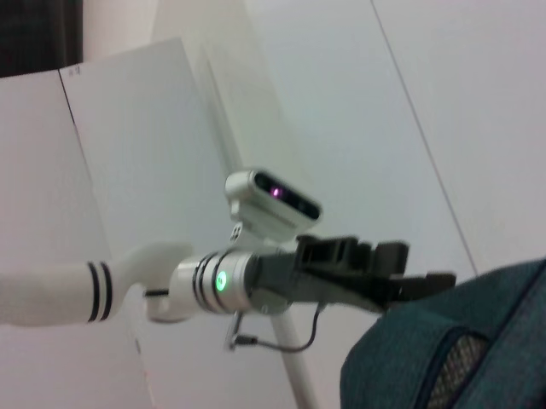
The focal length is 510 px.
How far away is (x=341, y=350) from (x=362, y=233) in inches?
12.36

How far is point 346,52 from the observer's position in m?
0.854

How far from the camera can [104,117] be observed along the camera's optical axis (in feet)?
4.753

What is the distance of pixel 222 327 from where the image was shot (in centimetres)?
136.6

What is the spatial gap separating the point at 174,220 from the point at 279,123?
1.503ft

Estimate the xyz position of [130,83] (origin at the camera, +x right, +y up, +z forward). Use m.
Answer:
(-0.421, 0.351, 1.481)

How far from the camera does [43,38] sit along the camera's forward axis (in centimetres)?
379.3

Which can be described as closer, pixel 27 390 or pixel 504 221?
pixel 504 221

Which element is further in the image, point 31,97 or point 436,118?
point 31,97

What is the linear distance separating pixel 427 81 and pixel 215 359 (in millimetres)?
926

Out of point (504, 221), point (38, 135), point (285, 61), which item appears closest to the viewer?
point (504, 221)

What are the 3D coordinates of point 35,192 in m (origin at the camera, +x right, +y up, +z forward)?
(-0.628, 0.033, 1.345)

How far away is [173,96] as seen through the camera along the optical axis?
1.486 meters

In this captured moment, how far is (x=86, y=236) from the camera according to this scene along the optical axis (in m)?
1.356

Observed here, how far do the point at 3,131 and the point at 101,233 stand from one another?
1.189 feet

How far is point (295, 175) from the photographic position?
1127 mm

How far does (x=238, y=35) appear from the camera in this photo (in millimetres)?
1223
